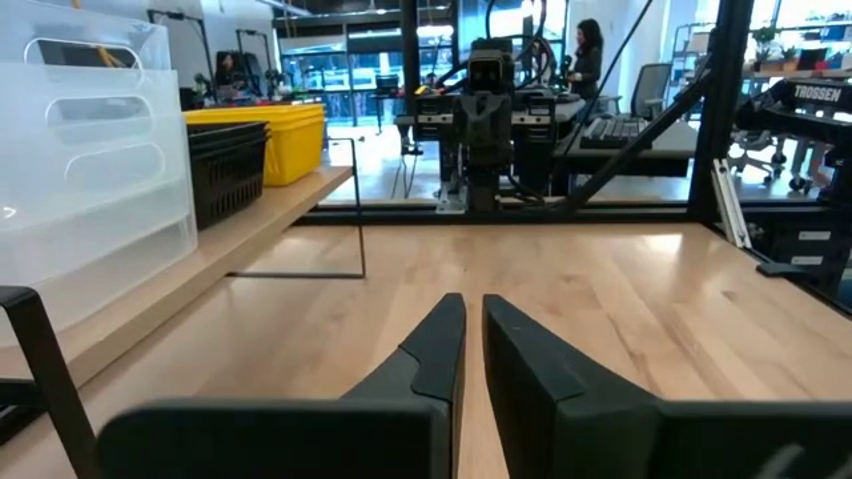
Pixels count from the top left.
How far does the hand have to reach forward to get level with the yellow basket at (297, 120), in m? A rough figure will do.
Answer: 0.35
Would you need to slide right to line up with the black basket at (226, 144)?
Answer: No.
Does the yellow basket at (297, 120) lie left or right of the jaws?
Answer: left
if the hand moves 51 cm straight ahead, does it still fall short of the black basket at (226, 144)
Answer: No.
